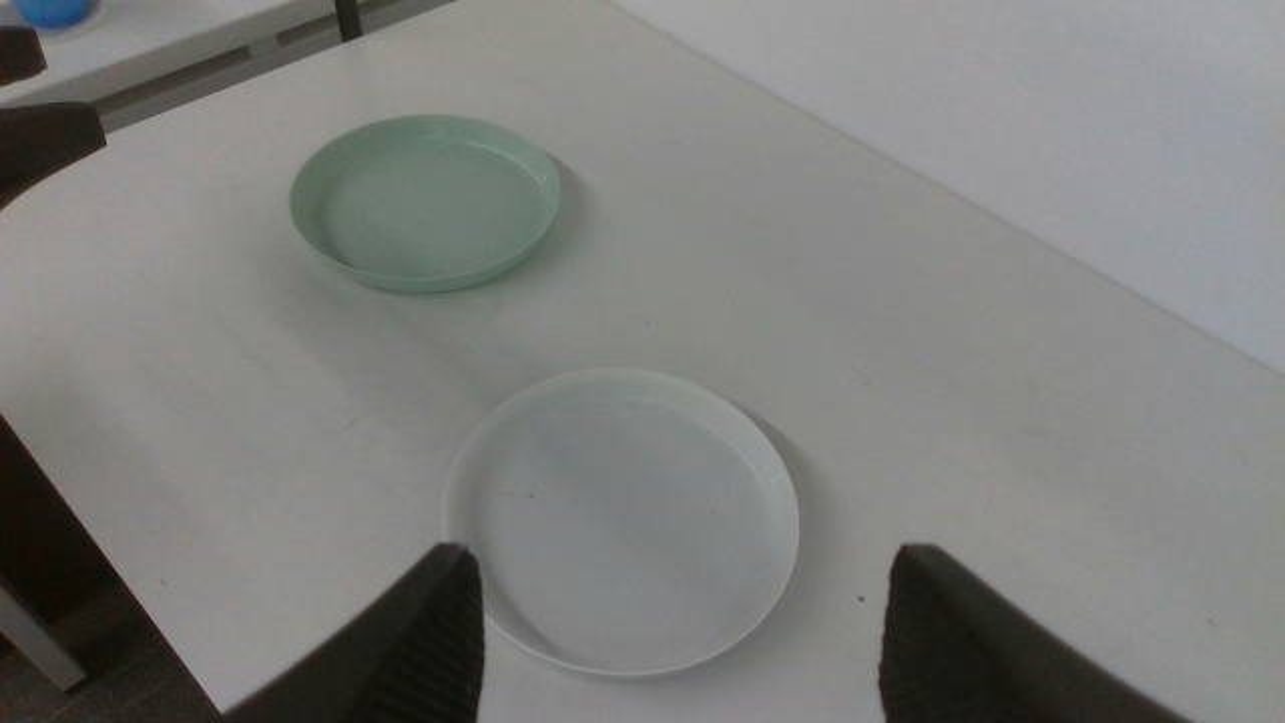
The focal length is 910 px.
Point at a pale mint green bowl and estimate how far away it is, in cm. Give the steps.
Position in the image: (426, 193)
Opposite edges: (290, 202), (559, 202)
Span in the image = 559 - 290 = 269 px
Actual span ~ 18.4 cm
Distance from the camera = focal length * actual span / span in the image = 910 * 18.4 / 269 = 62.2 cm
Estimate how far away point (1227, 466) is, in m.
0.527
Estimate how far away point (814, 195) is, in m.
0.679
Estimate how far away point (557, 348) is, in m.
0.569
